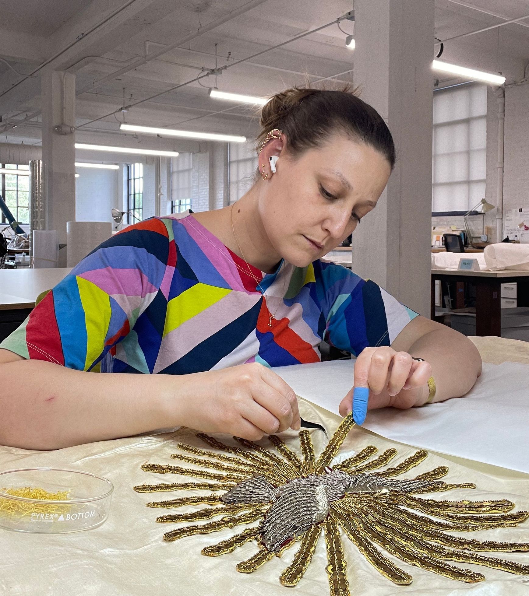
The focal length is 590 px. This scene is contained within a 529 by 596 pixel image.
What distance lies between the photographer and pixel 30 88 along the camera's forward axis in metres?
9.21

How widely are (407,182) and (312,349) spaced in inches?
49.6

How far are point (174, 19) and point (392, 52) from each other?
5581 mm

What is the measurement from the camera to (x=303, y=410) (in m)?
0.88

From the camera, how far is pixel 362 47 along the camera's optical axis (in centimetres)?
227

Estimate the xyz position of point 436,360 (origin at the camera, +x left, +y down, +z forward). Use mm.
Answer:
(-296, 108, 1016)

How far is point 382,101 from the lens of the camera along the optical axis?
2172mm

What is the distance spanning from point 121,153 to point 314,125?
16.2m

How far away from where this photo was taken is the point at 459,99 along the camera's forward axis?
32.1ft

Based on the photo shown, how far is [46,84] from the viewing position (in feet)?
22.6

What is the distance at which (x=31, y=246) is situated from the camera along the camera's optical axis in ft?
17.5

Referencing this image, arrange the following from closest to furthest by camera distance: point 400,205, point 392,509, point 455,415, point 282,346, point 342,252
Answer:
point 392,509, point 455,415, point 282,346, point 400,205, point 342,252

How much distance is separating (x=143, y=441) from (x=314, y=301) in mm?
589

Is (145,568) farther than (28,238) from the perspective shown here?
No

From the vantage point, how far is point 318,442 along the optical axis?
774 millimetres

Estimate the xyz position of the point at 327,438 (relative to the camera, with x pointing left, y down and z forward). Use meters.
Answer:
(-0.08, 0.19, 0.79)

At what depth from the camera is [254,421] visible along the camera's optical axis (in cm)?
70

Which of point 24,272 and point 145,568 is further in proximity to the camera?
point 24,272

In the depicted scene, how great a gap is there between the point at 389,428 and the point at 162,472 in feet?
1.09

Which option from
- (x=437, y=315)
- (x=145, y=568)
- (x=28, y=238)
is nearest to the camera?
(x=145, y=568)

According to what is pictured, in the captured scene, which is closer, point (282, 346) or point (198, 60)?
point (282, 346)

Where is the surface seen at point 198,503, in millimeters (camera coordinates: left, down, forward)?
(63, 197, 566)

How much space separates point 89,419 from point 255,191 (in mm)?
589
